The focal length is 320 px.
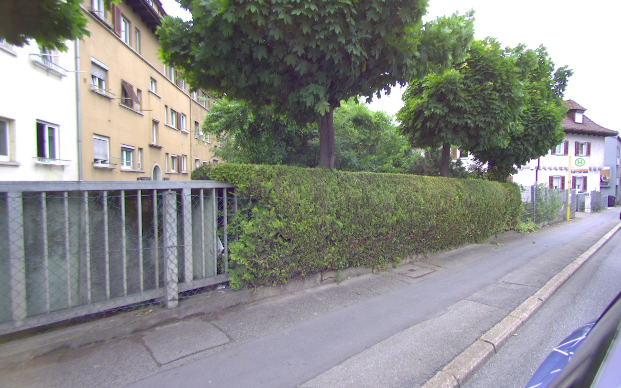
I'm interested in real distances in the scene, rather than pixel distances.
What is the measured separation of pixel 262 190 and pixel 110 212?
1.51 metres

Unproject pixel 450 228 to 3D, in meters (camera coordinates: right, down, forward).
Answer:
(3.10, 0.80, 6.94)

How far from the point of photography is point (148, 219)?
3153 millimetres

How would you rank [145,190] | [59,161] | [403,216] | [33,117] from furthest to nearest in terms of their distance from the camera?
[59,161], [33,117], [403,216], [145,190]

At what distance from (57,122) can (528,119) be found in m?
14.9

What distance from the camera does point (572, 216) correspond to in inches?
662

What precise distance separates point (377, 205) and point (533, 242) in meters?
6.24

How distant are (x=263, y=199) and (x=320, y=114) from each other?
5.36 ft

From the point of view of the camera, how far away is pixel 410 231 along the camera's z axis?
593 cm

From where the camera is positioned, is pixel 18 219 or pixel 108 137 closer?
pixel 18 219

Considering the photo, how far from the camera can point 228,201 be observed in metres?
3.72

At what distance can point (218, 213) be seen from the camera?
12.0 ft

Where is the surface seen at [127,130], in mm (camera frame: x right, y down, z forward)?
(-8676, -2794, 15615)

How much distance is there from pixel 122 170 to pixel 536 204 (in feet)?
58.8

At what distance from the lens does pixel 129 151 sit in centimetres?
1620

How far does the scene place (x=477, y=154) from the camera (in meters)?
11.2

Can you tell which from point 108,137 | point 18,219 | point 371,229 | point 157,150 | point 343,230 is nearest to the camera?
point 18,219

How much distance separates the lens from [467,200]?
7.38 metres

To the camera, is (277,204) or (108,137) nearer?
(277,204)

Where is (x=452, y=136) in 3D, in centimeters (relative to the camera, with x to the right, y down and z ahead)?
(323, -115, 711)

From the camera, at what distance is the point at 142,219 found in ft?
9.82

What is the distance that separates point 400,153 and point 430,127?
16.4 feet

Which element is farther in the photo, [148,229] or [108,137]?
[108,137]
